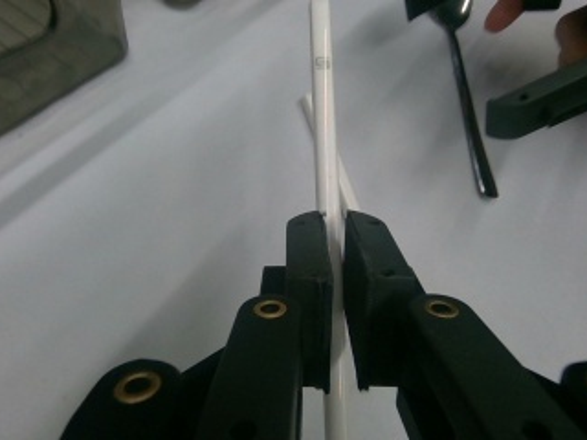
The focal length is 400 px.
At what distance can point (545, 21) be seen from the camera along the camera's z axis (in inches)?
11.55

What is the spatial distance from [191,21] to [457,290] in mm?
191

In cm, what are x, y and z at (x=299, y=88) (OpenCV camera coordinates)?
(0.3, -6.8, 20.7)

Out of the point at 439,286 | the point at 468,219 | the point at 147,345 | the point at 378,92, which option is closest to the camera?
the point at 147,345

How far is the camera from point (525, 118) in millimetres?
148

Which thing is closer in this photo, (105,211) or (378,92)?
(105,211)

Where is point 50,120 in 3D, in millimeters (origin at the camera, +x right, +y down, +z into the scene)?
(-102, -42, 166)

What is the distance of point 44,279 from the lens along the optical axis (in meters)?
0.137

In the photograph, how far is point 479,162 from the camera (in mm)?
207

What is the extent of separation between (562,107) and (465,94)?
0.089m

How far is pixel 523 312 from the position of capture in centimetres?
17.2

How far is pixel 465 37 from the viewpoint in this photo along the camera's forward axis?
0.260m

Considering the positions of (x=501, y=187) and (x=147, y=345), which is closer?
(x=147, y=345)

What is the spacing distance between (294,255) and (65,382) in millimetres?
91

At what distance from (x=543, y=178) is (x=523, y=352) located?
10.2 centimetres

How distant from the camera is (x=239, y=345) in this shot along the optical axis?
0.063 m

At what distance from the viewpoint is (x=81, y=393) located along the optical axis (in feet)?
0.406
